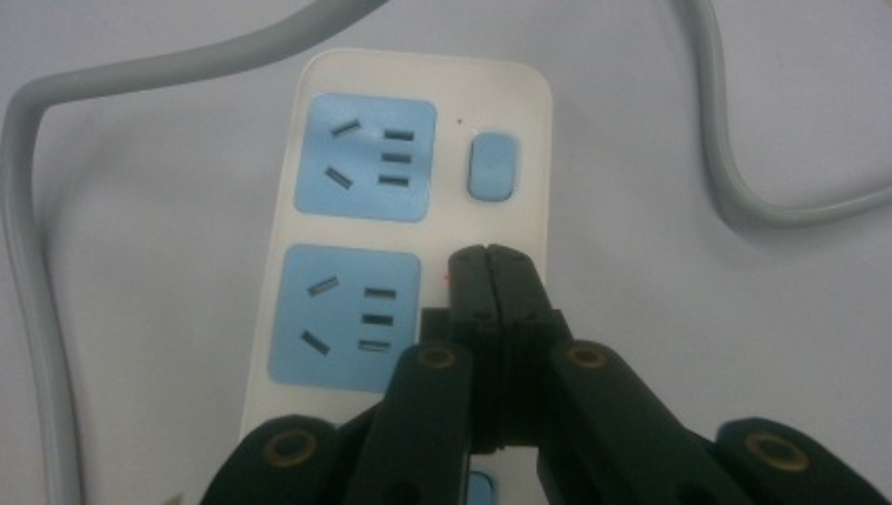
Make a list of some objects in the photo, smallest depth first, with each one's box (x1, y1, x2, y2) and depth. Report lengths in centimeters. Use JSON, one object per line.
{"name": "gray cable", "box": [0, 0, 385, 505], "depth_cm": 9.4}
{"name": "white power strip", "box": [242, 50, 551, 503], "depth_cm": 11.9}
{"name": "gray cable", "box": [686, 0, 892, 227], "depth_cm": 14.8}

